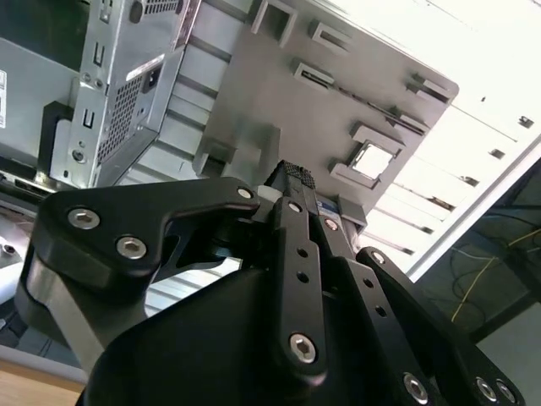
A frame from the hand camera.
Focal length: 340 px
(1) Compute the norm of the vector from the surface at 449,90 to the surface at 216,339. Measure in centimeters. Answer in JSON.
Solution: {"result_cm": 32.9}
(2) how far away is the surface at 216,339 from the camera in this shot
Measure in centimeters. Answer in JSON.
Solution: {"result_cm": 6.8}
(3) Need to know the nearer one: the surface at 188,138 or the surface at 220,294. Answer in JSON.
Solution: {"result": "surface at 220,294"}
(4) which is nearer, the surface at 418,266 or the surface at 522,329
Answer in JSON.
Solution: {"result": "surface at 418,266"}
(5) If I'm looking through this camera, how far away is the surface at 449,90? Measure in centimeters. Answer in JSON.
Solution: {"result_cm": 31.1}
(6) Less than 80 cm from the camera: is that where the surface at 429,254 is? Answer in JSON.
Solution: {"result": true}
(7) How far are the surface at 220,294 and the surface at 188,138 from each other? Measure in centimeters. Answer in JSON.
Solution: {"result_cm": 32.1}
